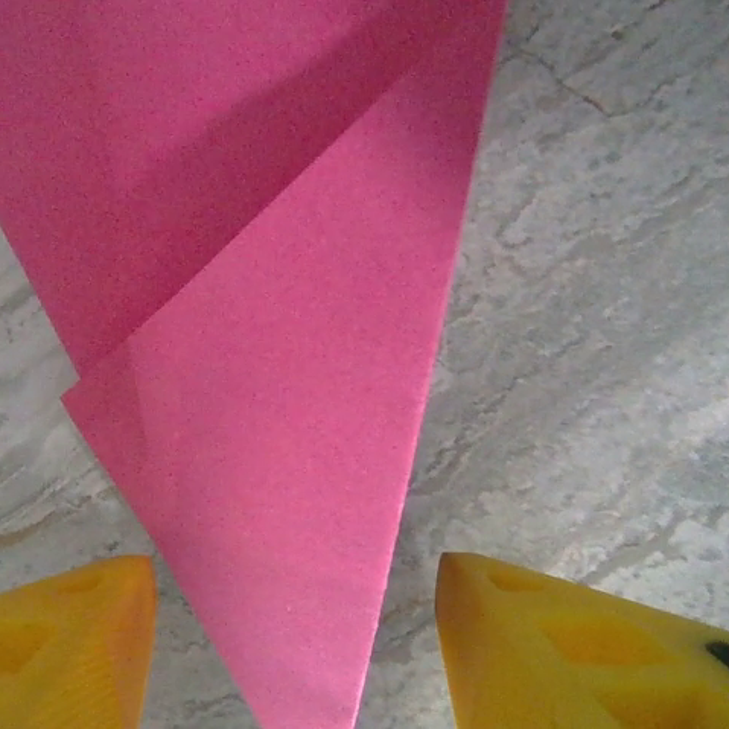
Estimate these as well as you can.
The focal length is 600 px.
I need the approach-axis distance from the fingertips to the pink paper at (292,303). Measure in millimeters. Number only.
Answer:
35
